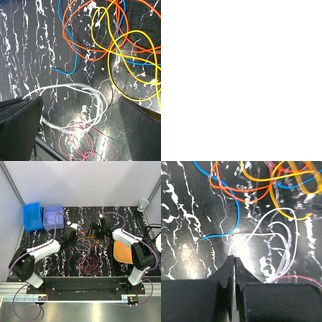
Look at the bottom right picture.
1. Answer this for the image: the surface at (277,227) closer to the camera than the surface at (191,178)? True or false?
false
2. Measure the straight-line distance from the surface at (301,244) to the surface at (191,178). Give it in cm. Tell me briefly.
Roughly 22.1 centimetres in a straight line.
3. At what distance from the camera does the surface at (301,244) appear in cm? Answer in a sentence.
The depth is 24.8 centimetres.
4. Compute the depth of the surface at (288,178) in camera coordinates. Give it in cm. Answer in a sentence.
The camera is 22.8 centimetres from the surface at (288,178).
5. Say how far the surface at (269,172) is from the surface at (277,227). Give it in cm. Tell me briefly.
Best guess: 9.4 centimetres.
